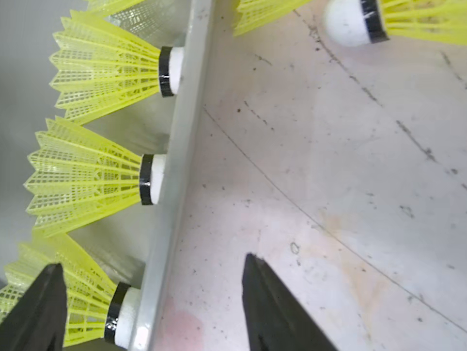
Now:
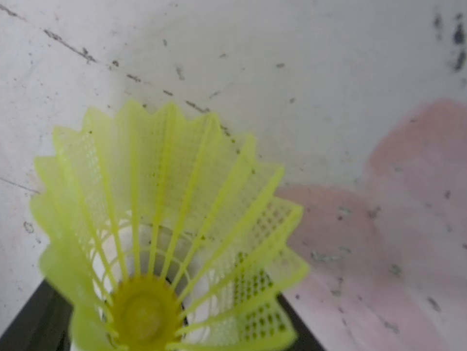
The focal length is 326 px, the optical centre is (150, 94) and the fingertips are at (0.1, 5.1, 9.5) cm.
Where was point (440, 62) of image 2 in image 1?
out of view
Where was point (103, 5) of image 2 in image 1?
[463, 128]
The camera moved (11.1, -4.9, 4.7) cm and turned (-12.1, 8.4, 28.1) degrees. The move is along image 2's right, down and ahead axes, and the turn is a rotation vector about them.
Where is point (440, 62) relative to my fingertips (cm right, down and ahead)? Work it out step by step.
Same point in image 1: out of view, so can't triangulate
Depth by eye ≈ 8.0 cm
Right of the camera = (x − centre x) × depth ÷ focal length = (440 − 150) × 8.0 ÷ 326 = 7.1 cm
Down from the camera = (y − centre y) × depth ÷ focal length = (62 − 94) × 8.0 ÷ 326 = -0.8 cm
Offset = (right, down, depth) − fingertips = (7.1, -0.8, 8.0) − (0.1, 5.1, 9.5) = (7.0, -5.9, -1.5) cm
Between the fingers? no
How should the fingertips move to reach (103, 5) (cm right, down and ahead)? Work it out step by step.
Same point in image 1: (463, 128)
Lens distortion: small
Without the rotation = (463, 128) rotated by (12.1, -8.4, -28.1) degrees = (360, -69)
Disparity in x = 360 − 103 = 257 px
Pixels from centre = 360 − 150 = 210 px
Depth = (focal length × move right − pixels from centre × move ahead) ÷ disparity = (326 × 11.1 − 210 × 4.7) ÷ 257 = (3618.6 − 987) ÷ 257 = 2631.6 ÷ 257 = 10.2 cm
Right of the camera ≈ -1.5 cm
Down from the camera ≈ -2.6 cm
Offset = (right, down, depth) − fingertips = (-1.5, -2.6, 10.2) − (0.1, 5.1, 9.5) = (-1.6, -7.7, 0.7) cm
Between the fingers? no
